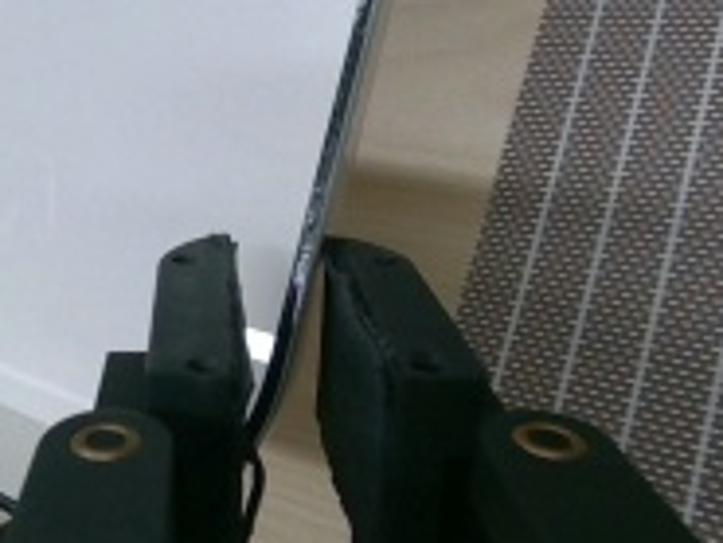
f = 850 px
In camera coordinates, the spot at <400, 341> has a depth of 3 inches.
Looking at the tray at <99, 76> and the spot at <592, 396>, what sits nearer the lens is the tray at <99, 76>.
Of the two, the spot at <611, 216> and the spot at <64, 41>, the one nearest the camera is the spot at <64, 41>.
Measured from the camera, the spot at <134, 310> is 5 inches away.
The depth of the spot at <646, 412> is 7 inches.
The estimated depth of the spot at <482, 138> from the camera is 8 inches.
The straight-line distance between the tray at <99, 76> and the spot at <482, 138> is 4 inches.
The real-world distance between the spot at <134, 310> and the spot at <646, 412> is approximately 4 inches.
